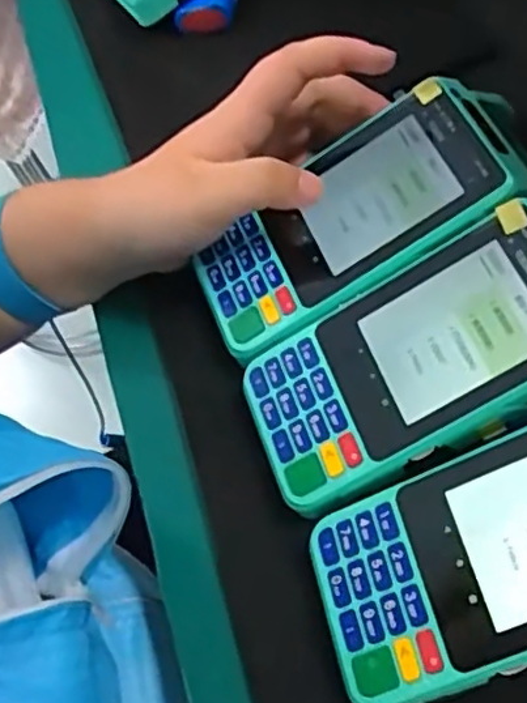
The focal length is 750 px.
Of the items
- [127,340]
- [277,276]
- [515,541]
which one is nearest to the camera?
[515,541]

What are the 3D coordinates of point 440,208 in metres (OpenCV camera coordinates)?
(0.074, -0.060, 0.308)

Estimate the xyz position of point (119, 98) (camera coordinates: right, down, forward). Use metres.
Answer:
(-0.084, -0.150, 0.460)

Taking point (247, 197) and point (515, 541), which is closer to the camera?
point (515, 541)

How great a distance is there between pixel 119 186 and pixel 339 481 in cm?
16.4

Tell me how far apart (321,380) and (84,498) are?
105 mm

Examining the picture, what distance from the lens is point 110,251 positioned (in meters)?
0.355

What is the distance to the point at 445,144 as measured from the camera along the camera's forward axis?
0.318 meters

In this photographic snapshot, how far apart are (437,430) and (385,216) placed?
0.099 meters

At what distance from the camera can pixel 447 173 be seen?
312 millimetres

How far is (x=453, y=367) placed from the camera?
283mm

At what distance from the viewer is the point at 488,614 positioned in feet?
0.797

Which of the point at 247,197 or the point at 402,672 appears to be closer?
the point at 402,672

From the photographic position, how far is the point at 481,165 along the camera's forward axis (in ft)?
1.005

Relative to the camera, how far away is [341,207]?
33.6cm

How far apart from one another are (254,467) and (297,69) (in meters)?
0.170

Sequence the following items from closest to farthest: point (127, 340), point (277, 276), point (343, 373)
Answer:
point (343, 373) → point (277, 276) → point (127, 340)

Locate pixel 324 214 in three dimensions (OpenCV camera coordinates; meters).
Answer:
(0.028, -0.061, 0.338)

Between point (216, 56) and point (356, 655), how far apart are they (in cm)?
35.0

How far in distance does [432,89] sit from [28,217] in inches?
7.64

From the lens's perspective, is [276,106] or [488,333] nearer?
[488,333]

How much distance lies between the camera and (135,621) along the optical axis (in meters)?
0.345

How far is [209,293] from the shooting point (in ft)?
1.157
